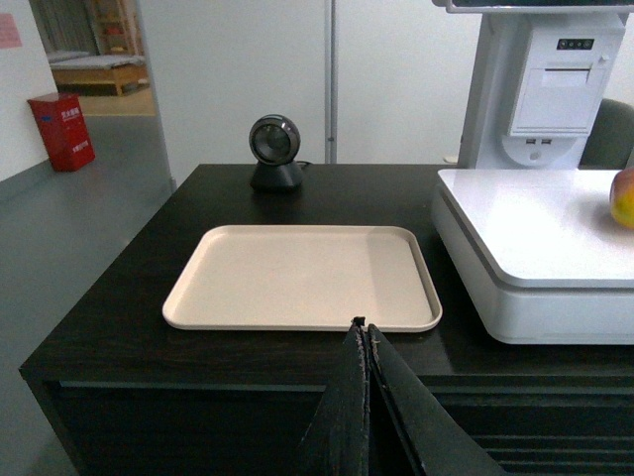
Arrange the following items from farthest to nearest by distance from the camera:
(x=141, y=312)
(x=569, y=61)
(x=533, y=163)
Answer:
(x=533, y=163) > (x=569, y=61) > (x=141, y=312)

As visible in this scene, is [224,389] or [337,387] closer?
[337,387]

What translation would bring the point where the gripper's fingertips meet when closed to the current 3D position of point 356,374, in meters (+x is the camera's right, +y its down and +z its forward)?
(-0.003, 0.003, -0.021)

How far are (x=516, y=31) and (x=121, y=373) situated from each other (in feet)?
2.129

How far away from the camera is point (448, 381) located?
367 millimetres

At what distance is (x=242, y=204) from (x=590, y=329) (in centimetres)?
53.3

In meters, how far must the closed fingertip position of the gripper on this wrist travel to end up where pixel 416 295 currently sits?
0.380

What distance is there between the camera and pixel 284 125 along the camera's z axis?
0.705 meters

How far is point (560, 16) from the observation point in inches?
20.73

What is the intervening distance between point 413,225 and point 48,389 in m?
0.502

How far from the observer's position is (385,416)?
78 millimetres

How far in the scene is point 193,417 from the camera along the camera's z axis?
15.48 inches

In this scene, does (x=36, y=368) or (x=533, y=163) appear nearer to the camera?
(x=36, y=368)

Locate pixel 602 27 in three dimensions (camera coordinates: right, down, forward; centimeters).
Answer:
(36.9, -29.6, 53.2)

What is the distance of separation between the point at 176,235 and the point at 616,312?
0.554 metres

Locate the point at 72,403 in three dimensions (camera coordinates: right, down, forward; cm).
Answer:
(-25.3, 15.5, 39.4)

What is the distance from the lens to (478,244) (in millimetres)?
409

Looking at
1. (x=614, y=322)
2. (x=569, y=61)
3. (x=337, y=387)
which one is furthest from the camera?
(x=569, y=61)

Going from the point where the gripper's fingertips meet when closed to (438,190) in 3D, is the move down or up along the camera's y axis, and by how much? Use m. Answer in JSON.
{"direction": "up", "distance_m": 0.104}

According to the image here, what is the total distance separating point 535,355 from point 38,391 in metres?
0.487

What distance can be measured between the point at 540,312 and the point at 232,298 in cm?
32.1

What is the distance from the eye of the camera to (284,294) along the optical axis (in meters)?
0.474

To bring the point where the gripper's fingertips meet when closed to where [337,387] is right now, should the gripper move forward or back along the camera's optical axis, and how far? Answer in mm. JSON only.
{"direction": "back", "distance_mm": 23}

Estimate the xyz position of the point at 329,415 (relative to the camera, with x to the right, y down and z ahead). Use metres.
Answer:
(0.000, 0.029, 0.070)

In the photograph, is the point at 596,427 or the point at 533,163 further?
the point at 533,163

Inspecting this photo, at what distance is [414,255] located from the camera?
1.766 feet

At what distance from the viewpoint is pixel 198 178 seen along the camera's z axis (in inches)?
31.66
